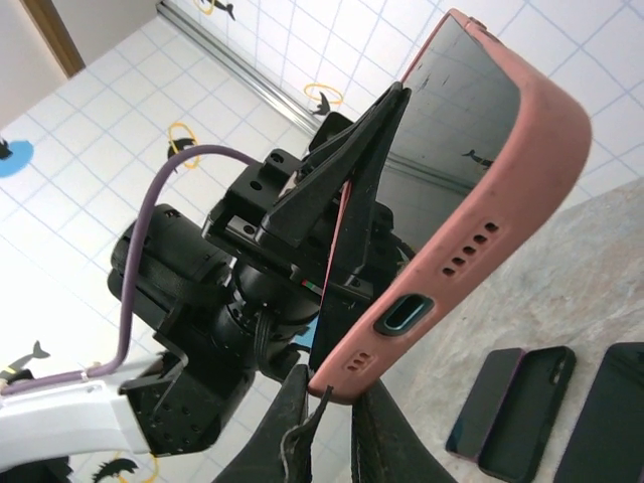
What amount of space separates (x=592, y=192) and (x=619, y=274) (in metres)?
0.232

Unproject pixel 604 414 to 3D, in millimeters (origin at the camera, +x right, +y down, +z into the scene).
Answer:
(232, 143, 324)

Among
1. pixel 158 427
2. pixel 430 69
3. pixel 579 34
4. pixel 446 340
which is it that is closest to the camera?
pixel 430 69

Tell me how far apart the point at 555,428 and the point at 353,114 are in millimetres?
664

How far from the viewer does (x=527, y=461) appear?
361 millimetres

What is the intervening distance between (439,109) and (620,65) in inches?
20.57

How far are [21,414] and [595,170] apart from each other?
737 millimetres

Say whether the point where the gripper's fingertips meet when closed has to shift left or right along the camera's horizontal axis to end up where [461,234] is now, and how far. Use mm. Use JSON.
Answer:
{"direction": "right", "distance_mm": 17}

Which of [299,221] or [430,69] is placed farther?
[299,221]

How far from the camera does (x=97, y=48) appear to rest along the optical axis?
2054 millimetres

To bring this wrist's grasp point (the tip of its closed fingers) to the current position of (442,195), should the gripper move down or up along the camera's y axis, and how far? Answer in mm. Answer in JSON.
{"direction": "up", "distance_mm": 42}

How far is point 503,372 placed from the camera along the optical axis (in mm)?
478

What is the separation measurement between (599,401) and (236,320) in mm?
320

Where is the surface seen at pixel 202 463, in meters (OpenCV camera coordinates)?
(-0.225, 0.404, 0.712)

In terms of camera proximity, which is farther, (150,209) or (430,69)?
(150,209)

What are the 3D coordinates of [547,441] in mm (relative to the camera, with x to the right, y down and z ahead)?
(208, 186, 364)

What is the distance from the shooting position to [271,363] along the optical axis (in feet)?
0.810

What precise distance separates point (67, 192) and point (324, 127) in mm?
740

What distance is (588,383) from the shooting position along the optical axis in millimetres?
371

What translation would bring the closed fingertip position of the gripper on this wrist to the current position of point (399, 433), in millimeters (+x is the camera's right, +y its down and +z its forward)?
(10, -4, -33)

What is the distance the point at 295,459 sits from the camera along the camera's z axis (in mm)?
61

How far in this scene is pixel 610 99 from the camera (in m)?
0.501

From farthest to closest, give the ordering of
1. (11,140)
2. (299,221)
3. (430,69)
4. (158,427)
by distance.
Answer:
(11,140) > (158,427) > (299,221) > (430,69)

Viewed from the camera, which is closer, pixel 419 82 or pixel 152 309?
pixel 419 82

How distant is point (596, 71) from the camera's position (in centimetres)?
48.8

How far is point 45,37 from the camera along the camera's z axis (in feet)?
6.103

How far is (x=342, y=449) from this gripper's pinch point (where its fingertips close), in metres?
0.770
